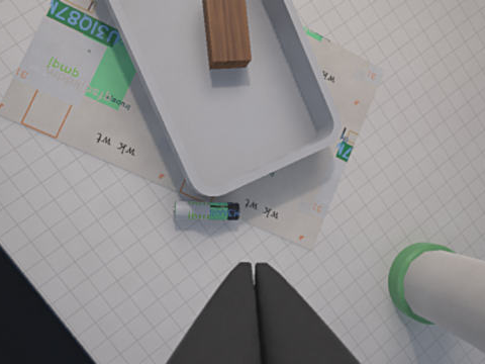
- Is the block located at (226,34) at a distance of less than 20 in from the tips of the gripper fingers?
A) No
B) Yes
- B
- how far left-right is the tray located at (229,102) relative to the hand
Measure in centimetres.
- 1.6 cm left
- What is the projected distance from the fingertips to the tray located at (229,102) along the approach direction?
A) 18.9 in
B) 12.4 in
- B
